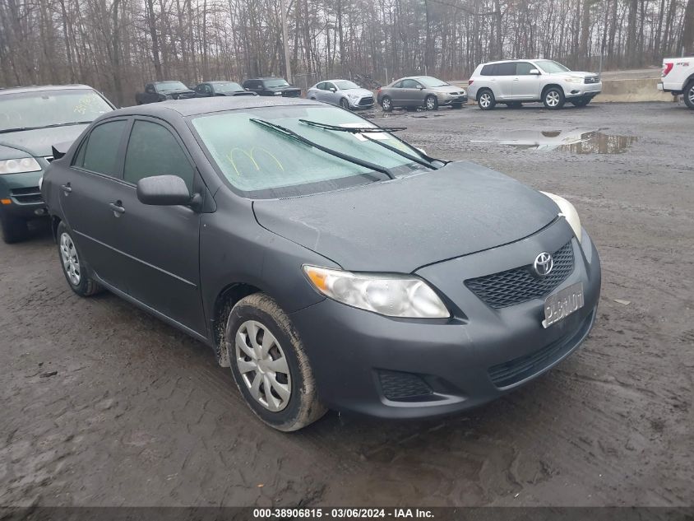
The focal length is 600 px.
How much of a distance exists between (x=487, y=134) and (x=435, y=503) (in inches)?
550

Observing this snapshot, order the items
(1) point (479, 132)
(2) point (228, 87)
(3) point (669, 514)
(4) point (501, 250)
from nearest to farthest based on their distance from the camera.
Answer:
(3) point (669, 514)
(4) point (501, 250)
(1) point (479, 132)
(2) point (228, 87)

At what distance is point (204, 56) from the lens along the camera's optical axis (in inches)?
1726

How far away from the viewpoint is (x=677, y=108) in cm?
1823

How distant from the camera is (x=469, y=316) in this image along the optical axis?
8.62 feet

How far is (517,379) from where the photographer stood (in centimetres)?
279

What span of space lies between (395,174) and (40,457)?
8.46 ft

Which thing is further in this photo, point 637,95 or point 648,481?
point 637,95

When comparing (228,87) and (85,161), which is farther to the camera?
(228,87)

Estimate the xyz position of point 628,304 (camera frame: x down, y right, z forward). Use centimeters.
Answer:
(32, 209, 444)

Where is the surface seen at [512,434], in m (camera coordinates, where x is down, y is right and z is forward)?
(0.87, 0.83, 2.99)

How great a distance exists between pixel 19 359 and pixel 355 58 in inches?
1843

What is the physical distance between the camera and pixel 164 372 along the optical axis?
387 centimetres

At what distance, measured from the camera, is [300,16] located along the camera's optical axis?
150 feet

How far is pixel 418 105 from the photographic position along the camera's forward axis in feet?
82.3

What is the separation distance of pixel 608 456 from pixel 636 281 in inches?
99.4

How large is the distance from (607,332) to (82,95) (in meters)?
7.79

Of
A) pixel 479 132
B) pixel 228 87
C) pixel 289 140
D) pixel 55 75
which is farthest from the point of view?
pixel 55 75

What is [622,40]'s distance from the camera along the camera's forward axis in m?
37.0

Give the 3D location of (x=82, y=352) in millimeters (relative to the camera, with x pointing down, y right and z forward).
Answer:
(654, -1878, 4247)

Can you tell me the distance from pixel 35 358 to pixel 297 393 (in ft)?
7.69

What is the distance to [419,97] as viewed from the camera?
81.3 feet
